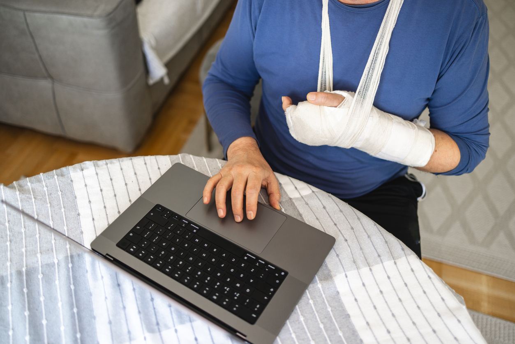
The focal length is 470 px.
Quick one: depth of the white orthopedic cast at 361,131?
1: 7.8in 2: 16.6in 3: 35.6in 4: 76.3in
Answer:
3: 35.6in
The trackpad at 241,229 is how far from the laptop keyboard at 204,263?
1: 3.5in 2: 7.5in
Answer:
1: 3.5in
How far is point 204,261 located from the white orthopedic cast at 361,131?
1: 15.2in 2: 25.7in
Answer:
1: 15.2in
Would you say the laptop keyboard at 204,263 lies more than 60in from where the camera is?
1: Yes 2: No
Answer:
2: No
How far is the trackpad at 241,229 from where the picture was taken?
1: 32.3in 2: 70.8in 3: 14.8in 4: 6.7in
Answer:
1: 32.3in
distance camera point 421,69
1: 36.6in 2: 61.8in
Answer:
1: 36.6in
